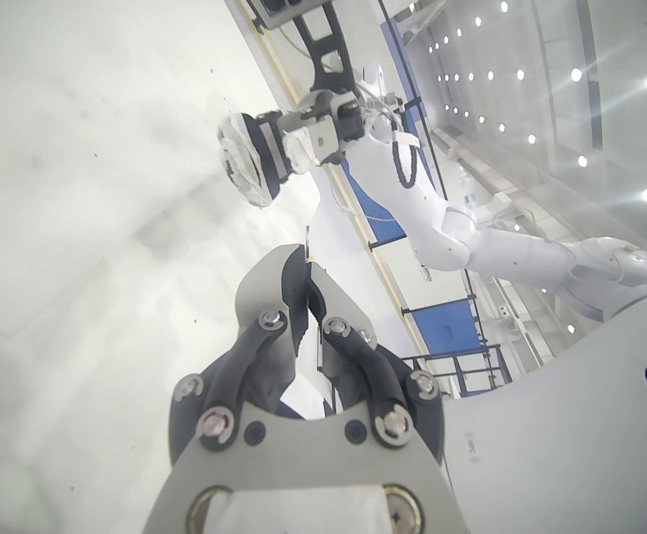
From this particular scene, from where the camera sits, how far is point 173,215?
0.245 meters

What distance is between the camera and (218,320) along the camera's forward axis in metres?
0.266

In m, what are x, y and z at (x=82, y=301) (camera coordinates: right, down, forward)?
(-0.163, 0.024, 0.161)

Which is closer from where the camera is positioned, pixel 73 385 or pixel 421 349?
pixel 73 385

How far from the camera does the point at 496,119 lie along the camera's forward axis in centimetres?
514.7

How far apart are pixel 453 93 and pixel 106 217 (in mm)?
8216

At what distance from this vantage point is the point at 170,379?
20.4 centimetres

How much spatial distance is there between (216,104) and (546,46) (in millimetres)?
5822

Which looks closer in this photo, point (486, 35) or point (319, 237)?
point (319, 237)

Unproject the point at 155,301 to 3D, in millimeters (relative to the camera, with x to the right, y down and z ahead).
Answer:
(-140, 30, 209)

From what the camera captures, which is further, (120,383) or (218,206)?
(218,206)

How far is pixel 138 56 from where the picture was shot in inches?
9.71

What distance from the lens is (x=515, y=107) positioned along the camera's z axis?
452.0 cm

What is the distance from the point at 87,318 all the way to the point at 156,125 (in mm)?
209

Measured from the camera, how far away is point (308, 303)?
0.393 feet

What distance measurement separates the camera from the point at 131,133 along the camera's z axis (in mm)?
221

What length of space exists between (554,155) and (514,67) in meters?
1.814
